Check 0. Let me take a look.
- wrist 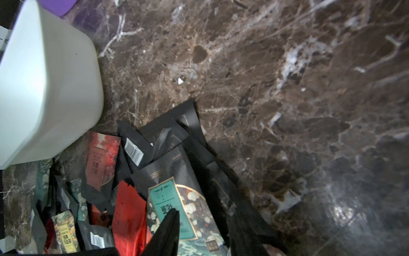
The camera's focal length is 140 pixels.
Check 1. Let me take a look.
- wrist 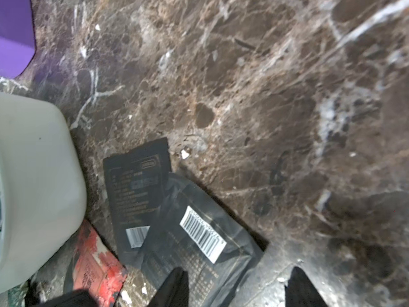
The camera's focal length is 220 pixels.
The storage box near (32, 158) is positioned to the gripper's left.
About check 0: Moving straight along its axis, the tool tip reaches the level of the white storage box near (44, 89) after 8.2 cm.
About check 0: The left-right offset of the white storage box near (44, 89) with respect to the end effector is 16.0 cm left.
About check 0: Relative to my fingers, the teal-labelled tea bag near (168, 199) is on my left.
